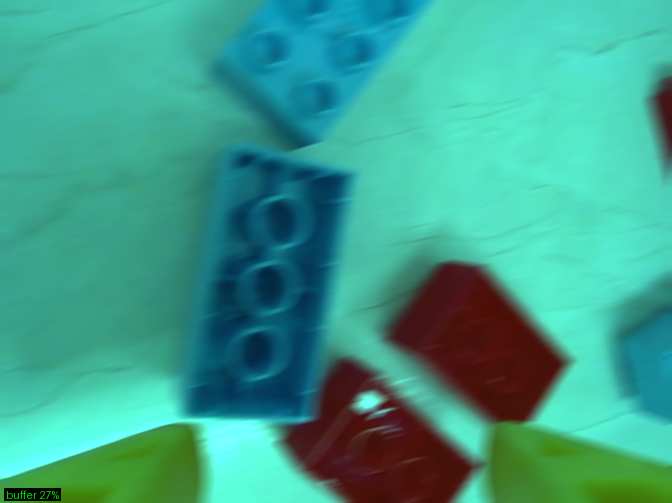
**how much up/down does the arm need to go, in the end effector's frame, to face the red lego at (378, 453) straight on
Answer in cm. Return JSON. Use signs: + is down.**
{"down_cm": 4.0}

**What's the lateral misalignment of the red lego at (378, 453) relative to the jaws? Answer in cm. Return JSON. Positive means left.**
{"left_cm": -1.0}

